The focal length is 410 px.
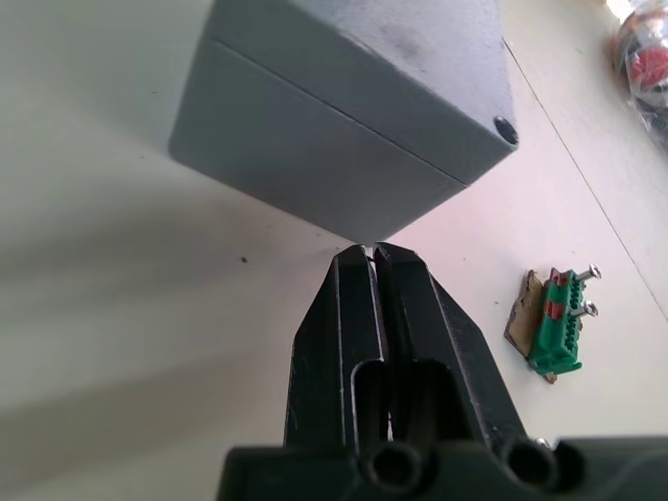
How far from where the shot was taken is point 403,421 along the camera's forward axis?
0.221 ft

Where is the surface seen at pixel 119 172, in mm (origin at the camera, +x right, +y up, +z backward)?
(-55, 19, -103)

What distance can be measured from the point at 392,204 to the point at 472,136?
0.030 m

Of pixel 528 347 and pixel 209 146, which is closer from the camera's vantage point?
pixel 209 146

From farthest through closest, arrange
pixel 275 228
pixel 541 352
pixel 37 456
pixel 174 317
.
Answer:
pixel 541 352, pixel 275 228, pixel 174 317, pixel 37 456

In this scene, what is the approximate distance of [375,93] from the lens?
8.1 cm

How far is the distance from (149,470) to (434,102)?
0.095 m

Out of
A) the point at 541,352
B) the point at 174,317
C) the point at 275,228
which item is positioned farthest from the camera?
the point at 541,352

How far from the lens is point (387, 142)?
9.3 centimetres

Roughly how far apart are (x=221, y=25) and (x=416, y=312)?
0.064 metres

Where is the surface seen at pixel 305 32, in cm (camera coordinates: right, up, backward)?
(-0.5, 3.9, -7.3)

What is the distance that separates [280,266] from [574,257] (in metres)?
0.168

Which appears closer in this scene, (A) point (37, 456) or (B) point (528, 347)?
(A) point (37, 456)

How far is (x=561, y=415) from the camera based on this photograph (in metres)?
0.154

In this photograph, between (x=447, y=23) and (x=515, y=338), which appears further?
(x=515, y=338)

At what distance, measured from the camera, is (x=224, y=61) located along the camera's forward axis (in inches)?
3.21

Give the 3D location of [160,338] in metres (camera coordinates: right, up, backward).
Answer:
(-0.040, -0.021, -0.093)

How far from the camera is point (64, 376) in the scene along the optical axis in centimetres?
8.1

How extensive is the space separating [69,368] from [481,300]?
13.4 cm

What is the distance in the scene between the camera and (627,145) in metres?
0.347

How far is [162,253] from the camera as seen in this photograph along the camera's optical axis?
0.330ft

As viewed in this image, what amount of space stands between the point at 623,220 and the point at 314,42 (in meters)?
0.277

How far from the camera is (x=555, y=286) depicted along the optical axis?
0.563 feet
